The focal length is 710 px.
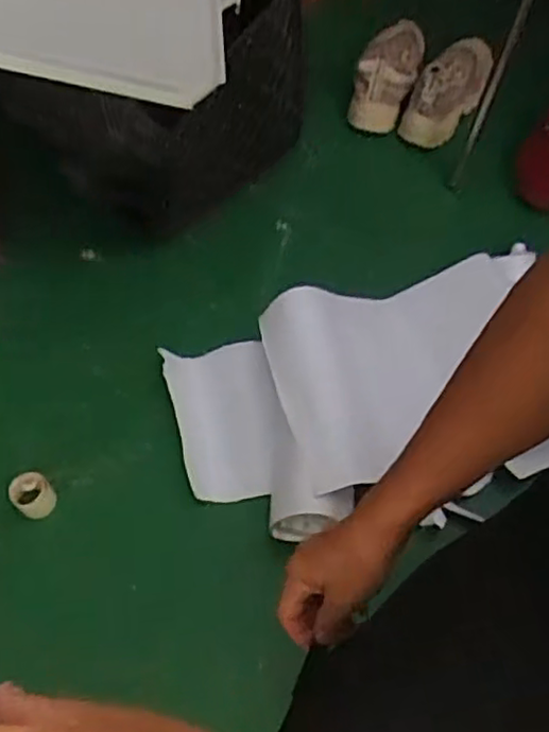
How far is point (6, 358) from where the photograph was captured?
1.11m

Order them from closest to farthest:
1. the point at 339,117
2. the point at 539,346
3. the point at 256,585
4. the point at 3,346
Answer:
the point at 539,346 < the point at 256,585 < the point at 3,346 < the point at 339,117

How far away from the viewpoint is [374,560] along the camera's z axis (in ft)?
1.80

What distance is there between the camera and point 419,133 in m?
1.24

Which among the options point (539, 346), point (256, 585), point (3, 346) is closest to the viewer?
point (539, 346)

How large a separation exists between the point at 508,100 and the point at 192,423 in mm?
678

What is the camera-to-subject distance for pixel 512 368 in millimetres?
489

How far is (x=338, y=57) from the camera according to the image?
4.034 feet

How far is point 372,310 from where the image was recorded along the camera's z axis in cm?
99.5

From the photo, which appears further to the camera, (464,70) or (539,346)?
(464,70)

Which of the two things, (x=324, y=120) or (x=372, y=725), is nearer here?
(x=372, y=725)

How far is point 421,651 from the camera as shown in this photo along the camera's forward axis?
21.27 inches

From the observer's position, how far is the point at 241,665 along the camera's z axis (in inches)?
34.05

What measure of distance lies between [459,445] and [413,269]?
77.4 cm

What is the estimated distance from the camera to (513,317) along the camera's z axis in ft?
1.59

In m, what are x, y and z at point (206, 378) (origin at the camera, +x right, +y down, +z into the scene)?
(-0.094, 0.018, 0.987)

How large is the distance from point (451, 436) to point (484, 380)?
1.91 inches

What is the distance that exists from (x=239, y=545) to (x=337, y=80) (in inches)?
31.50

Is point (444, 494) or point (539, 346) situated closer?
point (539, 346)

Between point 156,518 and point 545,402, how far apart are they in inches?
21.64

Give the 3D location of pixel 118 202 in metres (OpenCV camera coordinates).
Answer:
(-0.251, -0.262, 1.169)

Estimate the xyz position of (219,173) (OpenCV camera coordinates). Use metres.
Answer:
(-0.088, -0.308, 1.168)

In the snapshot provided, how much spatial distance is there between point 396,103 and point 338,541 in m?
0.93
